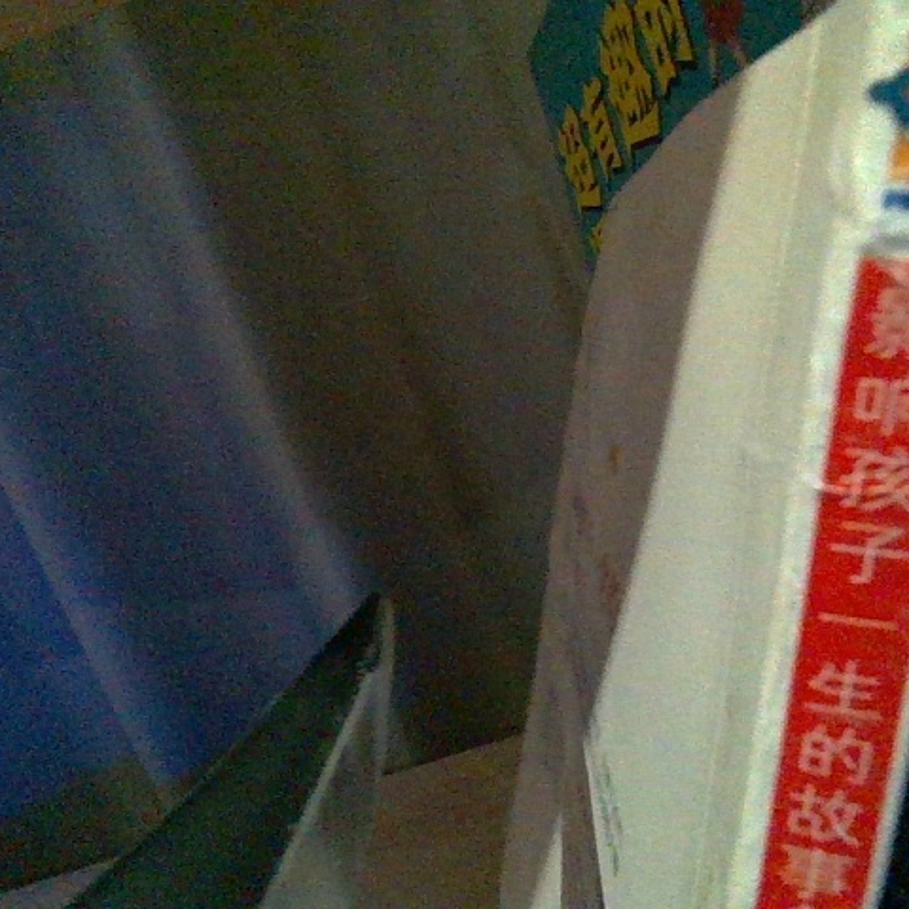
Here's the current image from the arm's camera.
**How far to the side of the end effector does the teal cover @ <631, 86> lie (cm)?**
2.8 cm to the right.

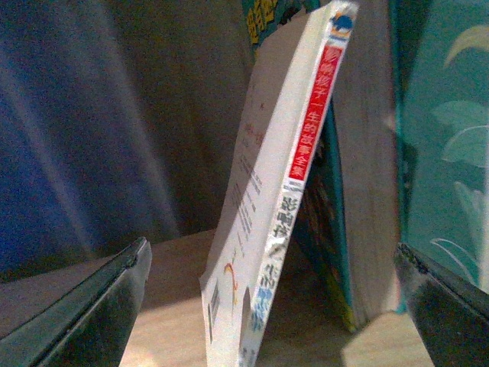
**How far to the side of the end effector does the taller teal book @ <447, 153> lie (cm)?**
8.3 cm to the right.

